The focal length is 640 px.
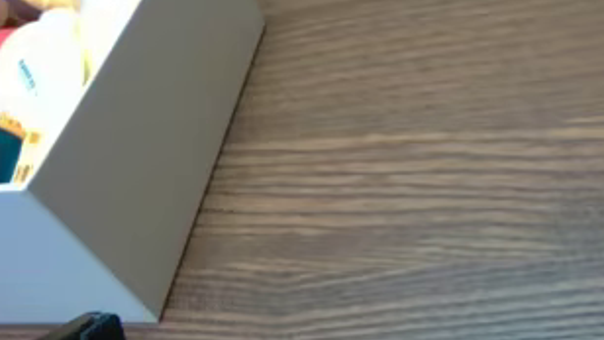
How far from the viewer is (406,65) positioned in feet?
1.090

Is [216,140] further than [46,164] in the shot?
Yes

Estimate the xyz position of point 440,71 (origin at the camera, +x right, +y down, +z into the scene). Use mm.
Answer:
(72, -51, 322)

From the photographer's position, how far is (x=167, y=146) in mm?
286

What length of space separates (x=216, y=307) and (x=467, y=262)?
10.3cm

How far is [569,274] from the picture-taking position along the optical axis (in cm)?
23.2

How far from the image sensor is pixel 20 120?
11.62 inches

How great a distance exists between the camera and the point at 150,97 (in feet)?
0.905

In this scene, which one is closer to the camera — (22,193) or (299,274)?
(22,193)

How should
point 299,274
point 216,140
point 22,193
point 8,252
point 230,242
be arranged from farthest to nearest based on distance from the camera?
point 216,140, point 230,242, point 299,274, point 8,252, point 22,193

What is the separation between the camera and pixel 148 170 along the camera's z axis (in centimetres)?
27.4

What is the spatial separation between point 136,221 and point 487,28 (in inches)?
7.91

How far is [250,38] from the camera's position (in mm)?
369

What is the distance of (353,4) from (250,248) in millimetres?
171

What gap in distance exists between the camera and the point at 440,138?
29.4 cm

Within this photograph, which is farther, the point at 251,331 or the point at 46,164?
the point at 251,331

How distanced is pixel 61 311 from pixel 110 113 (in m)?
0.087

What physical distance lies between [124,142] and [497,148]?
0.512 ft

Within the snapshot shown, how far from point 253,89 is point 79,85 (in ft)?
0.308

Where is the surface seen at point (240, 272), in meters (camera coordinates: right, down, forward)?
(-0.024, 0.042, 0.281)

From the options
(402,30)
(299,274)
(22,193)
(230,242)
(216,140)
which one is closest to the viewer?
(22,193)

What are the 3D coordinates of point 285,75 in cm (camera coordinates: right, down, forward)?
(-0.8, -5.2, 35.6)

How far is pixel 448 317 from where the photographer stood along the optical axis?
238mm
